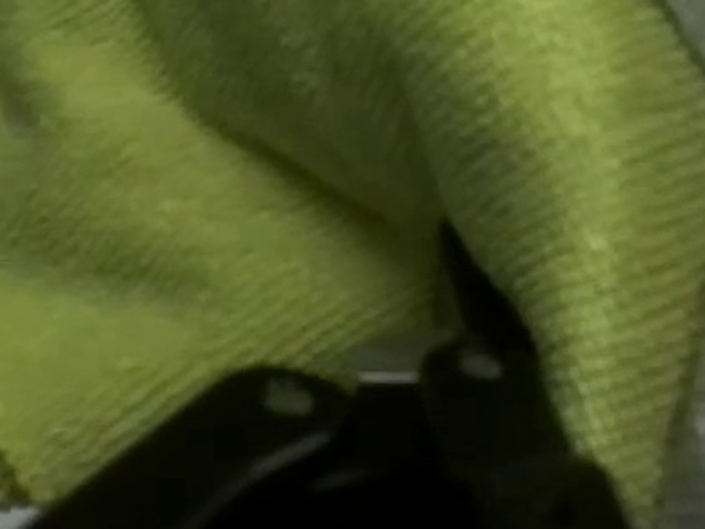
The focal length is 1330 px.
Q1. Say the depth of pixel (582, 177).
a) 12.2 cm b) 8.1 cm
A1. a

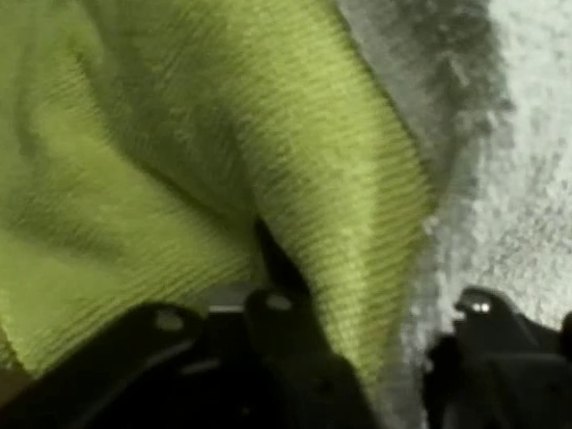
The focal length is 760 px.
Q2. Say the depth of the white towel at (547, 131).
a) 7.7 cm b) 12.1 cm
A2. b

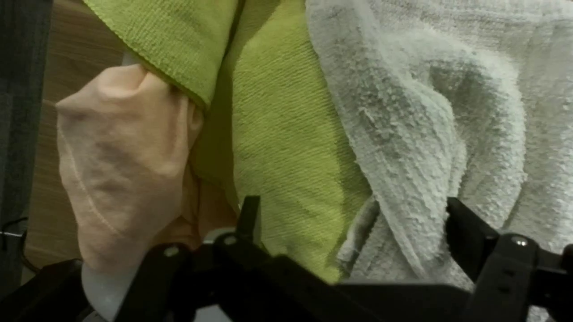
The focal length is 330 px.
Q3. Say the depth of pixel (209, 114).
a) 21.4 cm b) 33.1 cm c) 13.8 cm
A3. a

